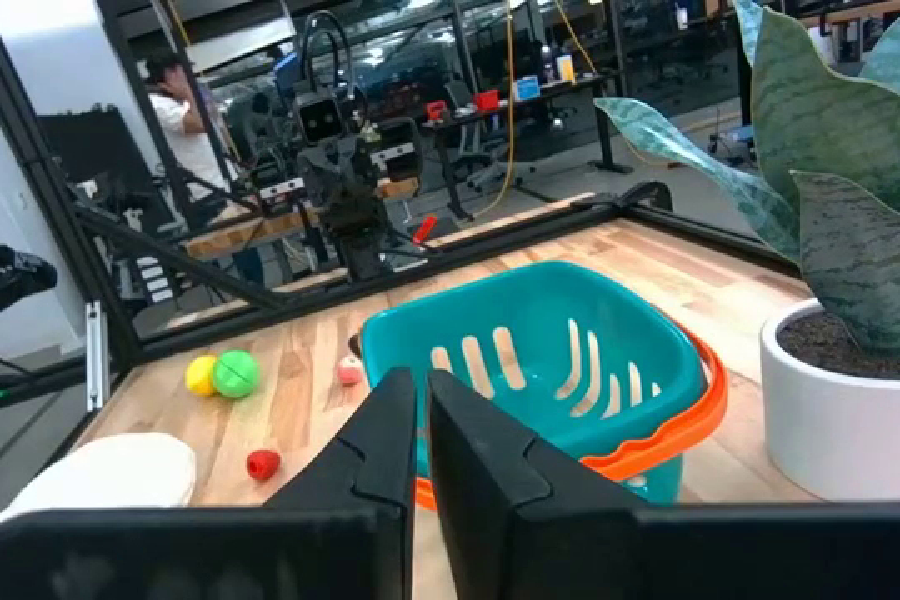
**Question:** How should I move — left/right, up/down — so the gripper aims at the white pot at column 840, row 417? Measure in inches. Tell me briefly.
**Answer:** Just 8.1 inches to the right and 3.2 inches down.

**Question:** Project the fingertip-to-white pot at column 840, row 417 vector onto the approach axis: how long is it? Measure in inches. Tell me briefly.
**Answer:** Around 4.6 inches forward.

